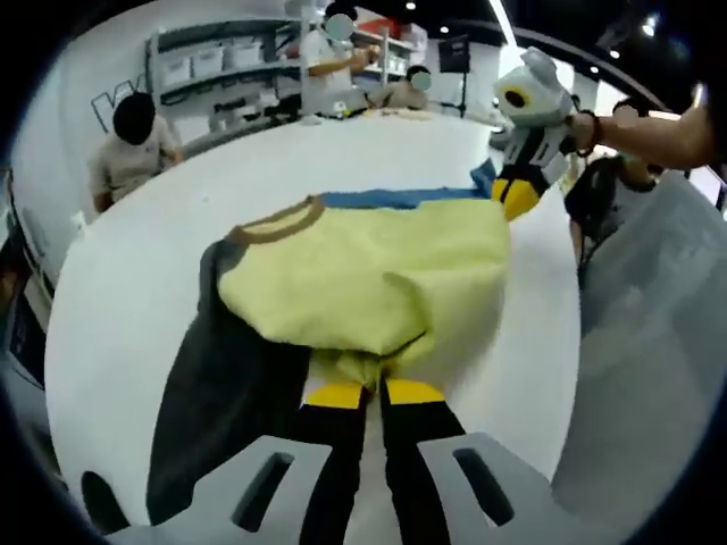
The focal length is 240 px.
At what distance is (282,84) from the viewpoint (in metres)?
2.072

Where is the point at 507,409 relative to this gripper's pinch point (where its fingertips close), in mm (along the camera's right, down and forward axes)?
(109, 54, 20)

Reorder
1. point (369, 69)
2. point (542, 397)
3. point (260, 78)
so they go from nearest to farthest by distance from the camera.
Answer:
1. point (542, 397)
2. point (260, 78)
3. point (369, 69)

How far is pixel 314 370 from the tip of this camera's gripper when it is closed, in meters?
0.058

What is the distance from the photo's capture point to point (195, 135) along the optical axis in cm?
141.5

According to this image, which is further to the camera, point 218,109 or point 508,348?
point 218,109

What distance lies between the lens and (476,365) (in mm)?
174

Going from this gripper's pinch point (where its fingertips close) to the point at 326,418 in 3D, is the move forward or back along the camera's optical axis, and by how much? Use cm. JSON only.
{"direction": "back", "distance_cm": 4.9}

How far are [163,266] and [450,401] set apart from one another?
1.222ft

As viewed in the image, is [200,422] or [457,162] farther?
[457,162]

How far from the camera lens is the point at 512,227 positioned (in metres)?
0.329

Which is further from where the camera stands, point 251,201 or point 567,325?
point 251,201

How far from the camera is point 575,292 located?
0.230 metres

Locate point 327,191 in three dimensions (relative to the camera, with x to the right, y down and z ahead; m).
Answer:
(-0.069, -0.138, 0.384)

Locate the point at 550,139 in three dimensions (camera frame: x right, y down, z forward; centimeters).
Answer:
(18.6, -13.9, 16.7)

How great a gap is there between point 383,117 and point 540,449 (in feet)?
4.683

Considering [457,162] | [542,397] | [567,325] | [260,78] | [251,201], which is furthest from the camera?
[260,78]

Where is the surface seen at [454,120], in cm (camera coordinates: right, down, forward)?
(58.5, -104.8, 134.1)

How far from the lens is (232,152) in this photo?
2.138 feet

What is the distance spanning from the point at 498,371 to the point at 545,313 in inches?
3.97

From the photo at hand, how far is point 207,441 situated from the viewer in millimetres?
111

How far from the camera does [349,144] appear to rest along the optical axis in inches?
24.61

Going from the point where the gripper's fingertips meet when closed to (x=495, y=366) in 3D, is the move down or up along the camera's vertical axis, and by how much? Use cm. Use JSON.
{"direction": "down", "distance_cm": 2.6}

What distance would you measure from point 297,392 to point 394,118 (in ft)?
4.460

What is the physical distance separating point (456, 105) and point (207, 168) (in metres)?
2.096

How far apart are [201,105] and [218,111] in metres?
0.236

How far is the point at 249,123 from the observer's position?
1.691 m
